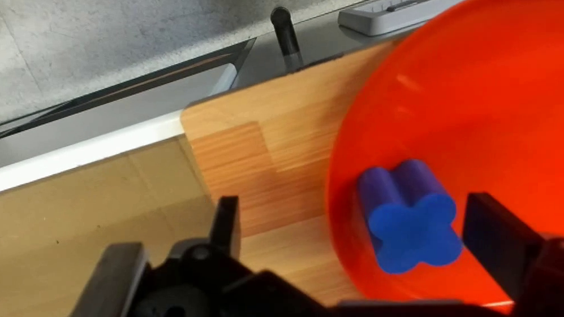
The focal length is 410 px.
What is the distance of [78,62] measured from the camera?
0.769m

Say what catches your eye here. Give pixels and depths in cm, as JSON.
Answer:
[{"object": "blue block", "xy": [410, 225], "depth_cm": 17.3}, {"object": "orange plate", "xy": [543, 129], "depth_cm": 19.4}, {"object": "sink", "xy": [51, 164], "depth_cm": 22.8}, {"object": "counter", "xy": [284, 152], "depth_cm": 20.9}]

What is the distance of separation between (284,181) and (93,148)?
0.344ft

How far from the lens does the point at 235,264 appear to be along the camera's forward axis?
10.8cm

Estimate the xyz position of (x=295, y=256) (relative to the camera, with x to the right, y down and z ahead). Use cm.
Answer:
(0.7, 5.5, 23.3)

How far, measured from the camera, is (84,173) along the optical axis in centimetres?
30.7

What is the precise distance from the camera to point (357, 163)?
196mm

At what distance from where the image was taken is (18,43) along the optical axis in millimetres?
758

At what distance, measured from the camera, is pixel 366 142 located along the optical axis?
19.3 centimetres

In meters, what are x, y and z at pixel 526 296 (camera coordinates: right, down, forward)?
(0.052, 0.030, 0.089)

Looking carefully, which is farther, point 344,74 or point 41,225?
point 41,225

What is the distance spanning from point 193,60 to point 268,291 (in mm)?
659

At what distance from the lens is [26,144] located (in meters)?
0.294

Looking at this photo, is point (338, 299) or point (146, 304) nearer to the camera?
point (146, 304)

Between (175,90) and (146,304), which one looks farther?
(175,90)

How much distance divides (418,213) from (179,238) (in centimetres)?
22.3

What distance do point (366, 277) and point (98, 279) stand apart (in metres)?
0.143

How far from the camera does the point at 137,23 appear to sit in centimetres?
74.4
